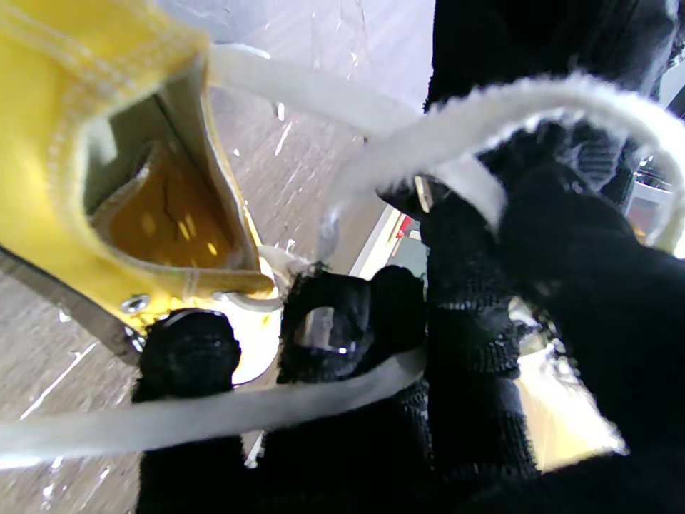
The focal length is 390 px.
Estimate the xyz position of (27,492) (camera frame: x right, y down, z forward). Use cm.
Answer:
(-14.1, 10.5, 17.0)

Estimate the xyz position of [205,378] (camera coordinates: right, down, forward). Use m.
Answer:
(-0.032, 0.029, 0.092)

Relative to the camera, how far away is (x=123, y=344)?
0.651 ft

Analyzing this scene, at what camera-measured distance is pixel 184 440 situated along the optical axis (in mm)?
88

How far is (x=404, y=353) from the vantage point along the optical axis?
10.3cm

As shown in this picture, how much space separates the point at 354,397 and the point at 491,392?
0.116ft

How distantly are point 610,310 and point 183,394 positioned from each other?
0.088 meters

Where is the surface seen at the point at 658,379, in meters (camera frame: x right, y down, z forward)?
(0.043, 0.017, 0.053)

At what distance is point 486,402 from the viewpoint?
0.098 meters

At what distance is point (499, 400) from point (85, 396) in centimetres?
18.7

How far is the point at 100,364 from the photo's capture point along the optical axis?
18.7cm

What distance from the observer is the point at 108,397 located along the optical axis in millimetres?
201

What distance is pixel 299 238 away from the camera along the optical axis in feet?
1.283

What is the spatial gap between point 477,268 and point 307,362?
0.154 ft

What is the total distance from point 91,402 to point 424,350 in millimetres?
176

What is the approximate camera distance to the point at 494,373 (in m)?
0.101

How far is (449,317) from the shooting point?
10.0 centimetres
